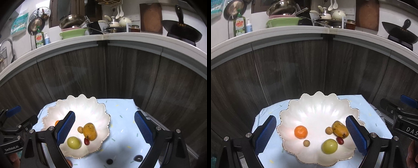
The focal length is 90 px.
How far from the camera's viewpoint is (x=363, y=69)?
0.441 metres

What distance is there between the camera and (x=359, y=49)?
41.3 cm

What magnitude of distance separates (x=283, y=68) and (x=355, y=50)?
0.381 m

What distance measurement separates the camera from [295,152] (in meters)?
0.189

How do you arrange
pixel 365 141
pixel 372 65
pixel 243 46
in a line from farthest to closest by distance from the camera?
pixel 372 65
pixel 243 46
pixel 365 141

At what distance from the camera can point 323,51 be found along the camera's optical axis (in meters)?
0.561

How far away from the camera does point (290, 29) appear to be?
1.080 ft

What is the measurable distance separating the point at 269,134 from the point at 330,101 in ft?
1.030

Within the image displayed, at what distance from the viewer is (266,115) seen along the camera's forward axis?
1.097ft

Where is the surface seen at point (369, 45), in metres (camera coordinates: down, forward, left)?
(-0.195, 0.363, -0.272)

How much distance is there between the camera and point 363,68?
0.435 metres

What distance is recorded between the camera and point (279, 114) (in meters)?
0.353

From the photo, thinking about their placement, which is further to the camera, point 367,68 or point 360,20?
point 360,20

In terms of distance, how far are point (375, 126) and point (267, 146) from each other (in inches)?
16.88

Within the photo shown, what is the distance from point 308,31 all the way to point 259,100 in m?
0.416

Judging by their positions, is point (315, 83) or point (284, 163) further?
point (315, 83)

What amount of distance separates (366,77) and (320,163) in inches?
17.85

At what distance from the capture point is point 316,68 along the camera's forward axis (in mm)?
581

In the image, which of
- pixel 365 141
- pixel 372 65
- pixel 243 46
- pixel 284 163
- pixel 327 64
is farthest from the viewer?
pixel 327 64

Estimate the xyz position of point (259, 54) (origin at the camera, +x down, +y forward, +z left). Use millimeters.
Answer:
(-124, 305, 218)

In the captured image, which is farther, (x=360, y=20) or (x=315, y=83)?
(x=360, y=20)

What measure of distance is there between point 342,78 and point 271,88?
0.430 meters

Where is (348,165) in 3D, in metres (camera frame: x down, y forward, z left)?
(0.250, 0.184, -0.113)
